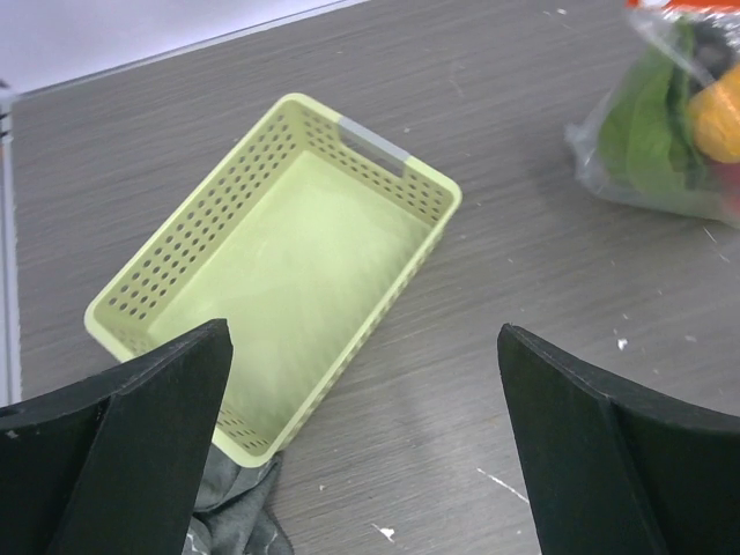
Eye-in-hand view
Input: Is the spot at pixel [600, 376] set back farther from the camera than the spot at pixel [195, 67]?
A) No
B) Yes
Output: A
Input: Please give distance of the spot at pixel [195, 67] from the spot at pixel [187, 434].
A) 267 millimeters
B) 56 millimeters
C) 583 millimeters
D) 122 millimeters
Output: C
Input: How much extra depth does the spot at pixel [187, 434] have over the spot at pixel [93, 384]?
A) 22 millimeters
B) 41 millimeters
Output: A
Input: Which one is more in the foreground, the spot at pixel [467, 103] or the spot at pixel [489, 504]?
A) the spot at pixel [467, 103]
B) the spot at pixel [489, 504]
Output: B
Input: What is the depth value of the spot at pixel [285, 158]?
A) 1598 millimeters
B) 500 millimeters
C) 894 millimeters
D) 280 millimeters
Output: B
